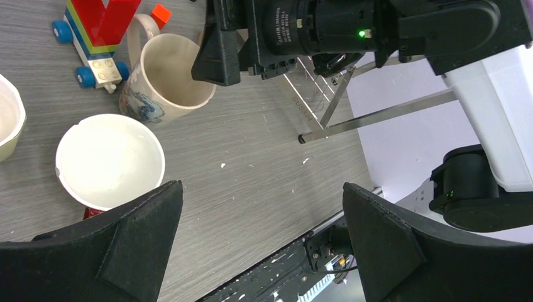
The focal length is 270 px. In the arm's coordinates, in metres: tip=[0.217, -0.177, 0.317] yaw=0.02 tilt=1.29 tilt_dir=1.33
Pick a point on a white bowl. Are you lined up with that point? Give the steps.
White bowl: pixel (110, 156)
Going straight down, the gripper lands at: (116, 218)
Offset right in the image ≈ -0.025 m
Offset up in the image ≈ 0.076 m
Image right, in the arm's axes = (cos(yaw), sin(yaw)) = (cos(0.02), sin(0.02)) = (1.000, 0.020)
Image up, in the arm's axes = (-sin(yaw), cos(yaw)) = (-0.020, 1.000)
Move = offset right · image right + offset up · image up = -0.025 · (1.000, 0.020) + 0.076 · (-0.020, 1.000) = (-0.027, 0.075) m
Goal = tip + move = (0.217, -0.177) + (-0.027, 0.075) = (0.190, -0.102) m
Distance to move = √((-0.027)² + 0.075²) = 0.080 m
Lined up (within 0.02 m)? 0.080 ≥ 0.02, so no
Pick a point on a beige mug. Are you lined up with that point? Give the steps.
Beige mug: pixel (169, 104)
Going straight down, the gripper lands at: (116, 218)
Offset right in the image ≈ 0.003 m
Offset up in the image ≈ 0.118 m
Image right, in the arm's axes = (cos(yaw), sin(yaw)) = (cos(0.02), sin(0.02)) = (1.000, 0.020)
Image up, in the arm's axes = (-sin(yaw), cos(yaw)) = (-0.020, 1.000)
Move = offset right · image right + offset up · image up = 0.003 · (1.000, 0.020) + 0.118 · (-0.020, 1.000) = (0.001, 0.118) m
Goal = tip + move = (0.217, -0.177) + (0.001, 0.118) = (0.218, -0.059) m
Distance to move = √(0.001² + 0.118²) = 0.118 m
Lined up (within 0.02 m)? 0.118 ≥ 0.02, so no
